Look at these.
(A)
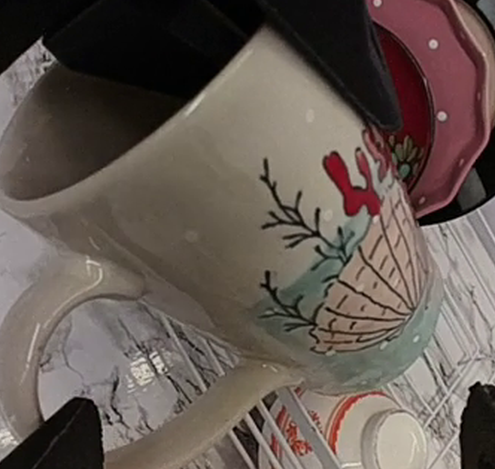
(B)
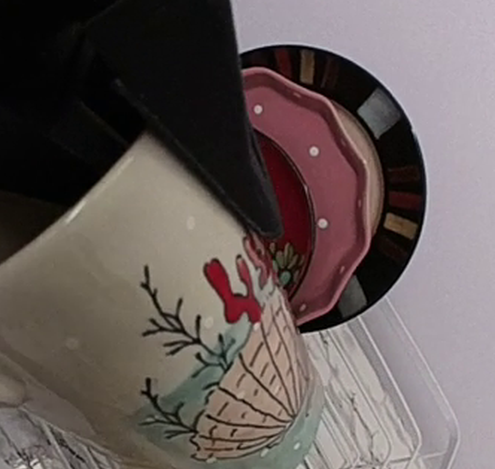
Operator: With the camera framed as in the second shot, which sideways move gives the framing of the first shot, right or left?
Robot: Left.
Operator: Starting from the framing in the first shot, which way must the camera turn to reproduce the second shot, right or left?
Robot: Right.
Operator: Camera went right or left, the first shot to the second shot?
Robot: Right.
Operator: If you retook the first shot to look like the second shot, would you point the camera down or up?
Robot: Up.
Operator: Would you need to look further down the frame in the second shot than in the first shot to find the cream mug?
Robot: Yes.
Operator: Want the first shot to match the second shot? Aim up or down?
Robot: Up.
